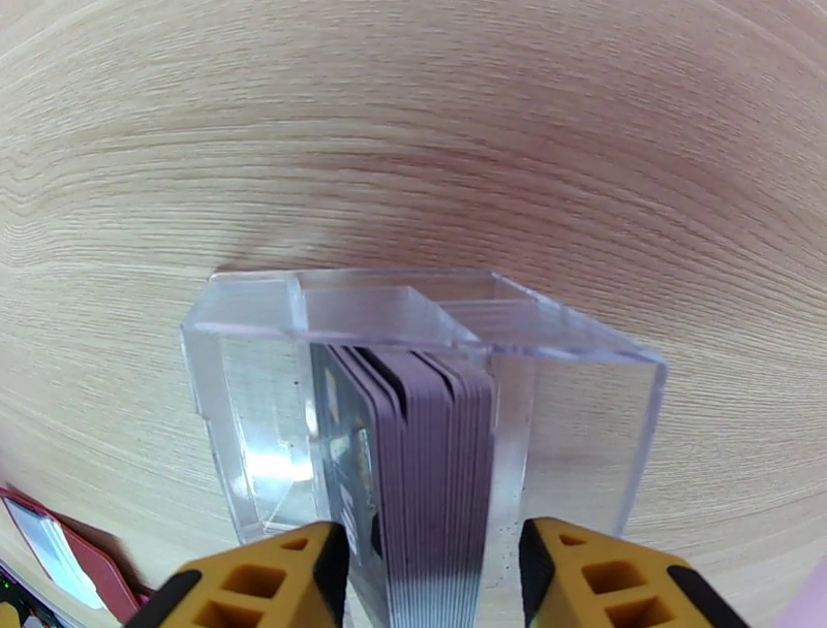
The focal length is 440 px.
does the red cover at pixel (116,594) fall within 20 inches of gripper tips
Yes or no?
Yes.
